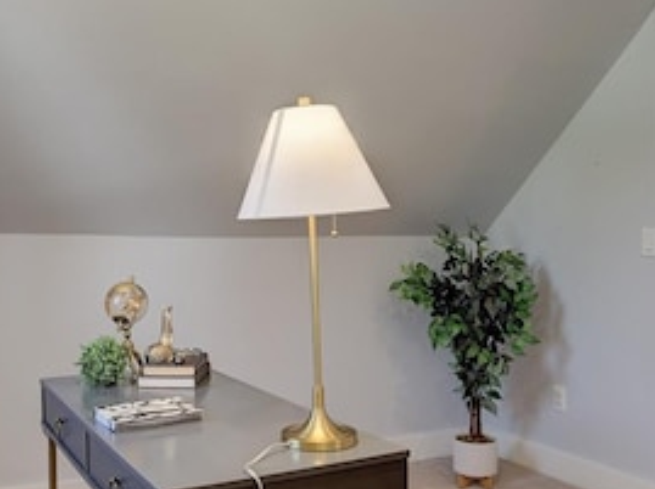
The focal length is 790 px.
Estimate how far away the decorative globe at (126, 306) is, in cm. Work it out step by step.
Endpoints: (143, 286), (109, 319)
Actual size ~ 13.8 cm
Size in pixels = sqrt((143 - 109)**2 + (319 - 286)**2) = 47 px
Distance = focal length * actual size / size in pixels = 790 * 13.8 / 47 = 232.0 cm
